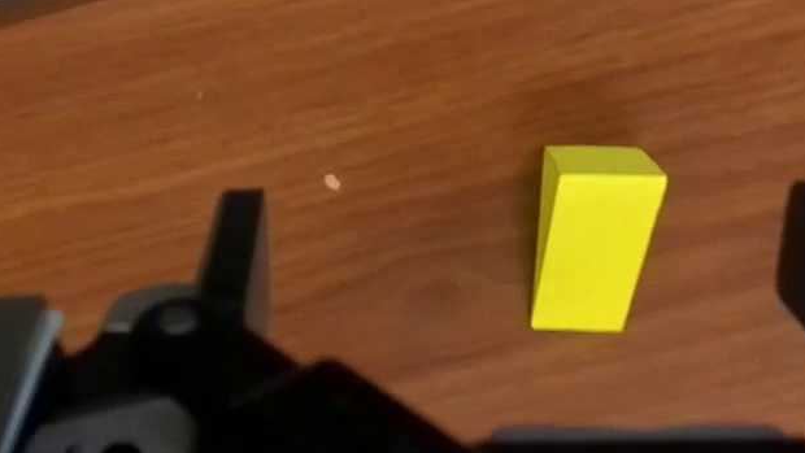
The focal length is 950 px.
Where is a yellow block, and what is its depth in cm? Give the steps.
Pixel: (601, 179)
Edge pixels: (592, 332), (607, 147)
Apparent size = √((607 − 592)² + (332 − 147)²) = 186 px
Physical size ≈ 5.5 cm
Distance from the camera = focal length × physical size ÷ apparent size = 950 × 5.5 ÷ 186 = 28.1 cm
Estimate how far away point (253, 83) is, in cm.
29.1
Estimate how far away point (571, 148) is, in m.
0.288
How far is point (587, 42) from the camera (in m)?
0.283
